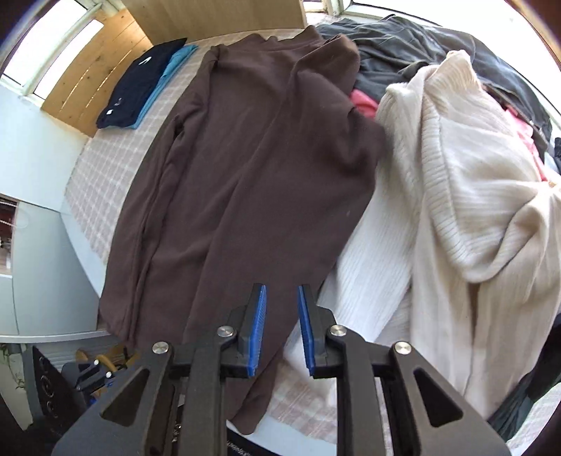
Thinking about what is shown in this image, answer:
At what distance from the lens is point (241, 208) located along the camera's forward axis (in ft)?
0.743

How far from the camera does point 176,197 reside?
0.941ft

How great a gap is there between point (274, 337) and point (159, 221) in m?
0.225

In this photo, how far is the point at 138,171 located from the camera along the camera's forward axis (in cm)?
29.8

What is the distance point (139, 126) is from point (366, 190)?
435 mm

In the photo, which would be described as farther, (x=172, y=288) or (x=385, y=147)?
(x=172, y=288)

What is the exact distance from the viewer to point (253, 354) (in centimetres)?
6.7

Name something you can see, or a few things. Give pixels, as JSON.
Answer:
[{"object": "cream ribbed sweater", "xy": [473, 182]}]

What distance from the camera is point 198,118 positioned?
28.9 cm

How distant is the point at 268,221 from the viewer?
0.718 ft

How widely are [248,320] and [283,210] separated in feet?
0.484

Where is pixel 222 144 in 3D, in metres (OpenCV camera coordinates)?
(-0.081, -0.128, 0.283)

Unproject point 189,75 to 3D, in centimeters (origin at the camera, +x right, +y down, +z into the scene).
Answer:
(-18.0, -32.0, 32.0)

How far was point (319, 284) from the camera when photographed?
0.202 metres

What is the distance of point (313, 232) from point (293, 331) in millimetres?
103

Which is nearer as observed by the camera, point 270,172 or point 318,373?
point 318,373

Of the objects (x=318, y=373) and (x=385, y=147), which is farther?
(x=385, y=147)

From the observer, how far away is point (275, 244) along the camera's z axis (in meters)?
0.216
